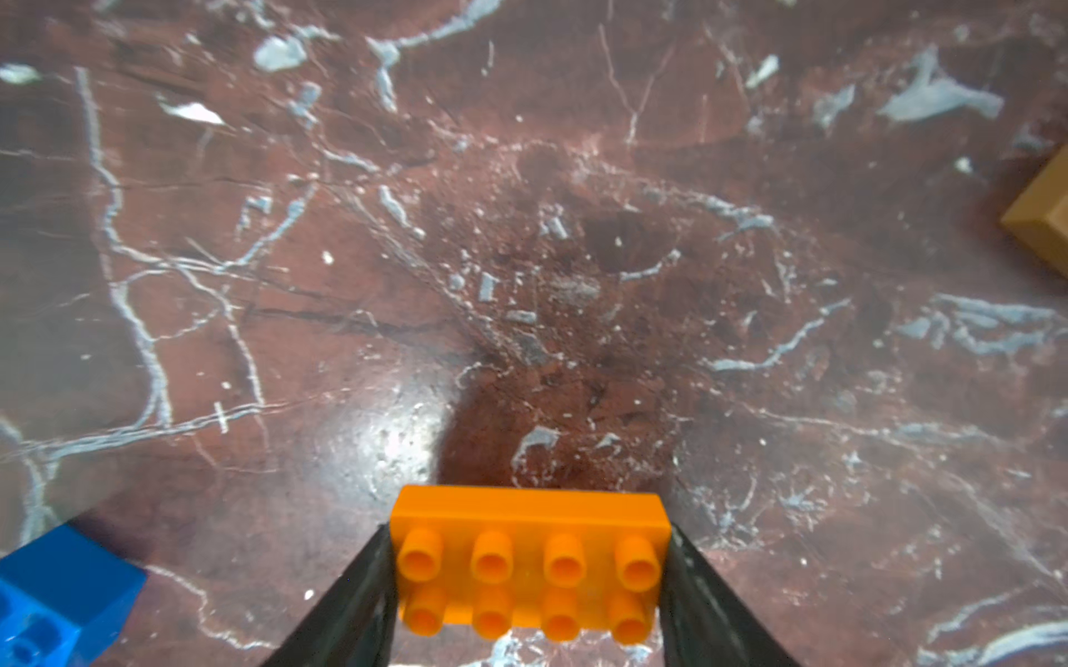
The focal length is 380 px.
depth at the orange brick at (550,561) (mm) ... 82
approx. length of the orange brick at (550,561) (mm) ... 58
